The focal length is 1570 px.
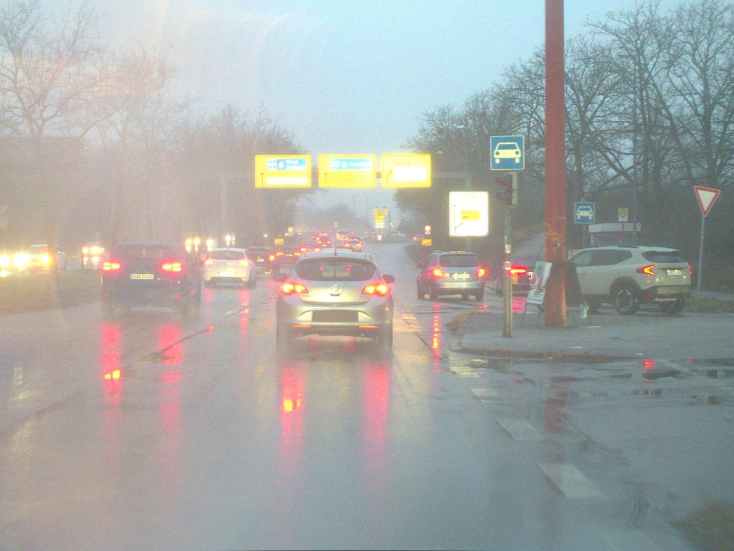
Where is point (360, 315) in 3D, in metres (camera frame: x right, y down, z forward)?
(-0.10, 0.58, 22.85)

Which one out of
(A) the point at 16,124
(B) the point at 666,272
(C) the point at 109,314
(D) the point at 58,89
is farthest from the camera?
(A) the point at 16,124

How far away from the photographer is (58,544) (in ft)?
26.5

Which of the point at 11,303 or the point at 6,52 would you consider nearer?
the point at 11,303

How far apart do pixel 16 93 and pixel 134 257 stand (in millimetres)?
28339

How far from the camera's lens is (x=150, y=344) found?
3242 cm

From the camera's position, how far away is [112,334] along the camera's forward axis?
32099mm

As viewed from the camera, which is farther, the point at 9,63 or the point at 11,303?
the point at 9,63

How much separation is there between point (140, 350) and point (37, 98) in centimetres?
2915

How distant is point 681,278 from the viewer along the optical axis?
36.1 metres

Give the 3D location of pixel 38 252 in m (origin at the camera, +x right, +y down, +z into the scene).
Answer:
(-16.16, -1.14, 77.18)

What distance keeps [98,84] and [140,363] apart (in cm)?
2880

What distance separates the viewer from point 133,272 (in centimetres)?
3222

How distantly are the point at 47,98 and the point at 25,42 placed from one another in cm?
224

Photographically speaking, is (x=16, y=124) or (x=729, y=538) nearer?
(x=729, y=538)

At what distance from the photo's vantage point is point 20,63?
5888cm

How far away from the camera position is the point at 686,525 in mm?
8727

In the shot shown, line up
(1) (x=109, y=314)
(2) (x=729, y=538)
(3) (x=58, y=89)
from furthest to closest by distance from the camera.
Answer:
1. (3) (x=58, y=89)
2. (1) (x=109, y=314)
3. (2) (x=729, y=538)

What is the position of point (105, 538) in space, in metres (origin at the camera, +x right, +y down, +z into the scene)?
(-1.35, 1.35, 8.13)

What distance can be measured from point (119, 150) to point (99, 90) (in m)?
10.7

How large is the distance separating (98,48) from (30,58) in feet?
9.18

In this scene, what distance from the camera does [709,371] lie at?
39.8 meters

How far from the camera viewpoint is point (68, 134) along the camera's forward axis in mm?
60695
